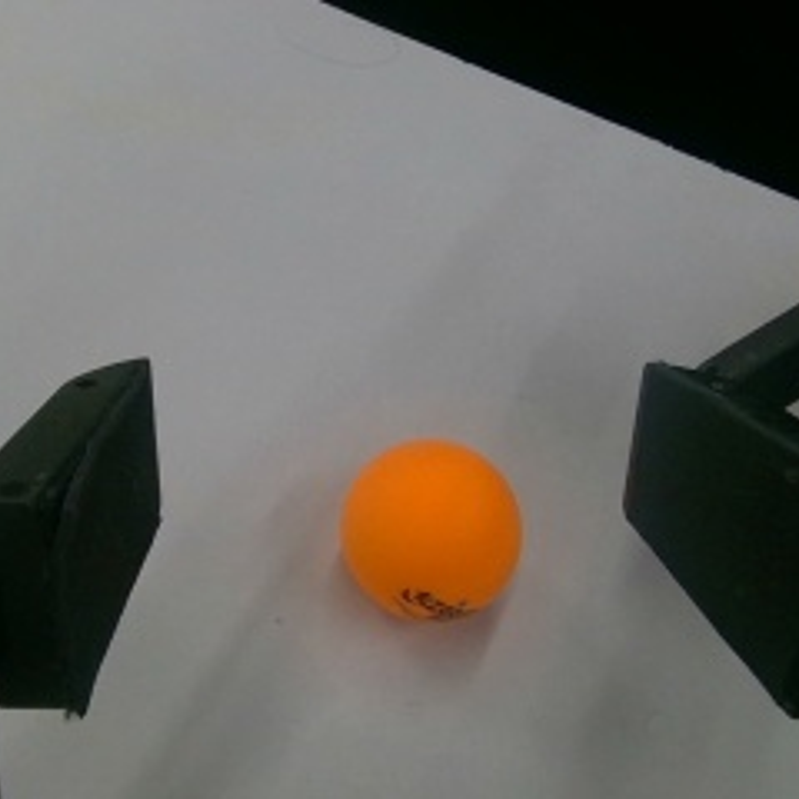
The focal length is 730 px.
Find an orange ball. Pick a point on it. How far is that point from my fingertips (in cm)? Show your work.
Where the fingertips would meet: at (384, 412), depth ≈ 11.2 cm
Orange ball: at (431, 531), depth ≈ 14.6 cm
Forward = object depth − fingertip depth = 14.6 − 11.2 = 3.4 cm
Right of the fingertips ≈ 1.3 cm
Down from the fingertips ≈ 2.4 cm
Straight-line distance = √(forward² + right² + down²) = √(3.4² + 1.3² + 2.4²) = 4.4 cm
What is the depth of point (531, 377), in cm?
22.4
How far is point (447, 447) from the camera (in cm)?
15.9
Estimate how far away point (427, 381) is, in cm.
21.6
